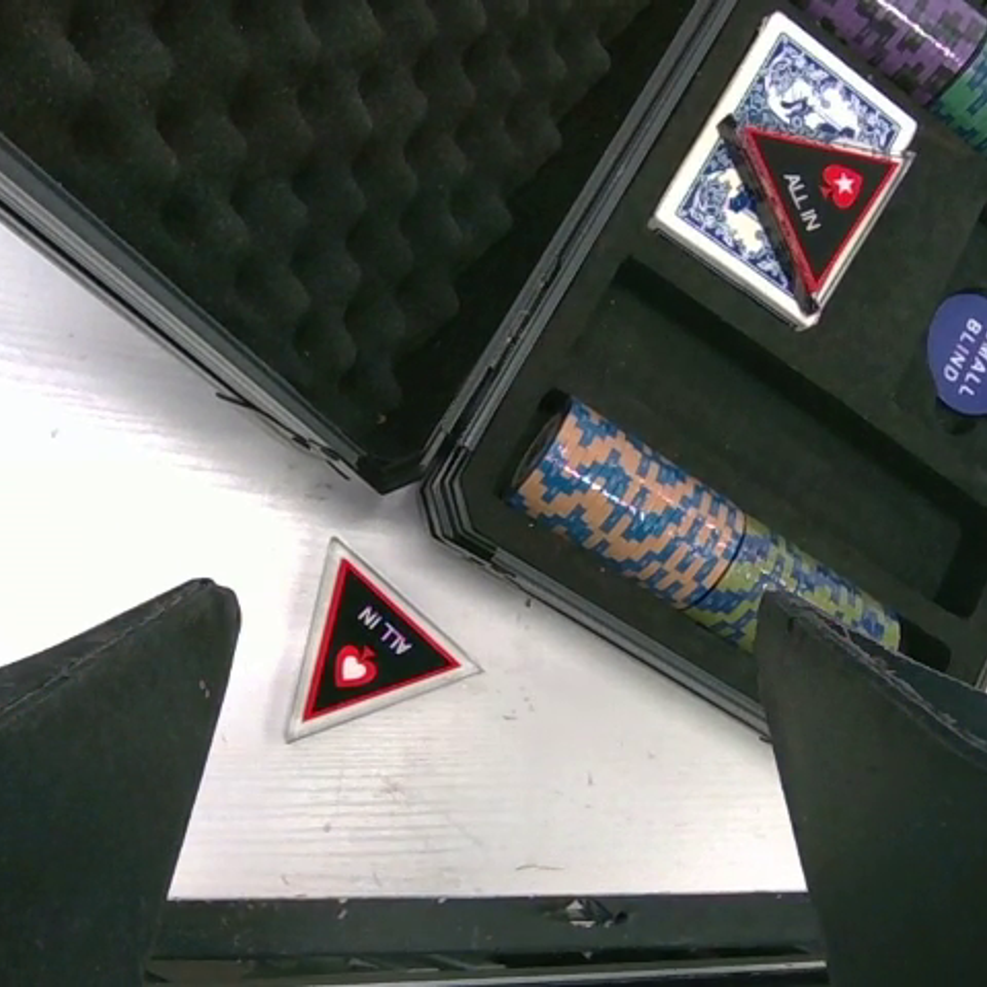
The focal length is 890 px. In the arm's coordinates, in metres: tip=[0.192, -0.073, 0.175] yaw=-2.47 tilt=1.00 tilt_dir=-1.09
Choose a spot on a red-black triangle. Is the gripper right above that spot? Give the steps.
Red-black triangle: pixel (377, 656)
Going straight down, the gripper lands at: (372, 591)
Offset right in the picture: about 0.001 m
Offset up in the picture: about -0.023 m
Picture right, in the arm's axes = (cos(yaw), sin(yaw)) = (cos(-2.47), sin(-2.47)) = (-0.783, -0.622)
Picture up, in the arm's axes = (-sin(yaw), cos(yaw)) = (0.622, -0.783)
Move = offset right * picture right + offset up * picture up = 0.001 * (-0.783, -0.622) + (-0.023) * (0.622, -0.783) = (-0.015, 0.017) m
Goal = tip + move = (0.192, -0.073) + (-0.015, 0.017) = (0.177, -0.056) m
Length of the move = sqrt((-0.015)^2 + 0.017^2) = 0.023 m
Lined up (within 0.02 m)? 0.023 >= 0.02, so no
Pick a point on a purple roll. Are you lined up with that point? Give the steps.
Purple roll: pixel (916, 40)
Going straight down, the gripper lands at: (372, 591)
Offset right in the picture: about 0.176 m
Offset up in the picture: about 0.194 m
Picture right, in the arm's axes = (cos(yaw), sin(yaw)) = (cos(-2.47), sin(-2.47)) = (-0.783, -0.622)
Picture up, in the arm's axes = (-sin(yaw), cos(yaw)) = (0.622, -0.783)
Move = offset right * picture right + offset up * picture up = 0.176 * (-0.783, -0.622) + 0.194 * (0.622, -0.783) = (-0.017, -0.261) m
Goal = tip + move = (0.192, -0.073) + (-0.017, -0.261) = (0.175, -0.334) m
Length of the move = sqrt((-0.017)^2 + (-0.261)^2) = 0.262 m
Lined up (within 0.02 m)? 0.262 >= 0.02, so no
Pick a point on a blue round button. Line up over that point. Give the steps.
Blue round button: pixel (971, 340)
Going straight down, the gripper lands at: (372, 591)
Offset right in the picture: about 0.225 m
Offset up in the picture: about 0.098 m
Picture right, in the arm's axes = (cos(yaw), sin(yaw)) = (cos(-2.47), sin(-2.47)) = (-0.783, -0.622)
Picture up, in the arm's axes = (-sin(yaw), cos(yaw)) = (0.622, -0.783)
Move = offset right * picture right + offset up * picture up = 0.225 * (-0.783, -0.622) + 0.098 * (0.622, -0.783) = (-0.115, -0.217) m
Goal = tip + move = (0.192, -0.073) + (-0.115, -0.217) = (0.077, -0.290) m
Length of the move = sqrt((-0.115)^2 + (-0.217)^2) = 0.246 m
Lined up before the move (within 0.02 m)? 0.246 >= 0.02, so no
